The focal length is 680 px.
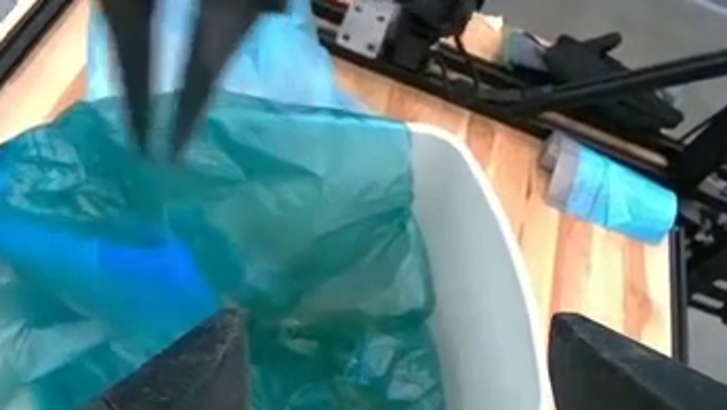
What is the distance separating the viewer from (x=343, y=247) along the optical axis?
362 mm

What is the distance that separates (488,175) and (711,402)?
0.71m

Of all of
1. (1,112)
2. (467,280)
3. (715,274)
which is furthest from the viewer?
(715,274)

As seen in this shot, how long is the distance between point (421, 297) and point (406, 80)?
0.47m

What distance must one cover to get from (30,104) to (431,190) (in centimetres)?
45.5

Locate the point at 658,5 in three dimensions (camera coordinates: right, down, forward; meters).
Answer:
(1.109, -0.749, 2.604)

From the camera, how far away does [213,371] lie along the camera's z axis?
0.08m

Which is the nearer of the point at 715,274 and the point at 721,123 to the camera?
the point at 721,123

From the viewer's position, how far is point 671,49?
8.092 feet

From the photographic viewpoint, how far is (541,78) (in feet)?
2.73

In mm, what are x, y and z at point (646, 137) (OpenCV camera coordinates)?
(344, -81, 840)

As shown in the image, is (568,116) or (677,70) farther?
(568,116)

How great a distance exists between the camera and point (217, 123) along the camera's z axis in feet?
1.12

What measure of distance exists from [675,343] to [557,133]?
266mm

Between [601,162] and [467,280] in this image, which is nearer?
[467,280]

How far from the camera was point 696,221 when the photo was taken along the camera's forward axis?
846 millimetres

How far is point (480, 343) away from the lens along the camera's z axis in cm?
36.1

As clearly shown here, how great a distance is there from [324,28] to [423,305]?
512mm

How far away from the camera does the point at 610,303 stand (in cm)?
72.2

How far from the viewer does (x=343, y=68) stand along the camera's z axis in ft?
2.64

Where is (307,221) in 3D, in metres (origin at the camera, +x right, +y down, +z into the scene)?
(-0.029, 0.009, 0.350)

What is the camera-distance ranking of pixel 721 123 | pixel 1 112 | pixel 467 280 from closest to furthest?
pixel 467 280 → pixel 1 112 → pixel 721 123

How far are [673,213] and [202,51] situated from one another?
0.68 m
